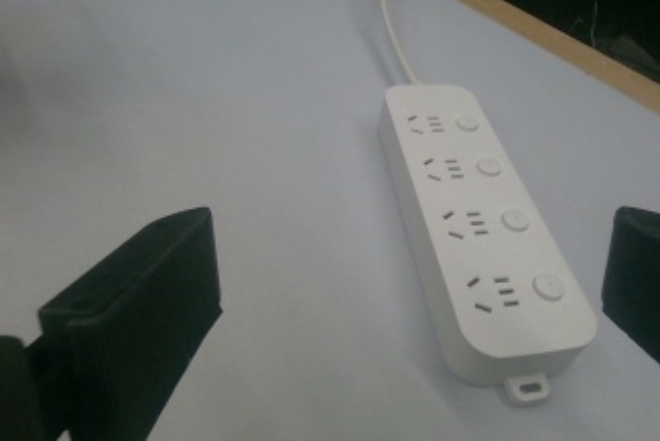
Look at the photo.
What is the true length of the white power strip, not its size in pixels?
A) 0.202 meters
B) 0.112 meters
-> A
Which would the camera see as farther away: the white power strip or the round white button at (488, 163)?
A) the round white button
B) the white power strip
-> A
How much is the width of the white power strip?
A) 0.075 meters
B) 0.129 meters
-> A
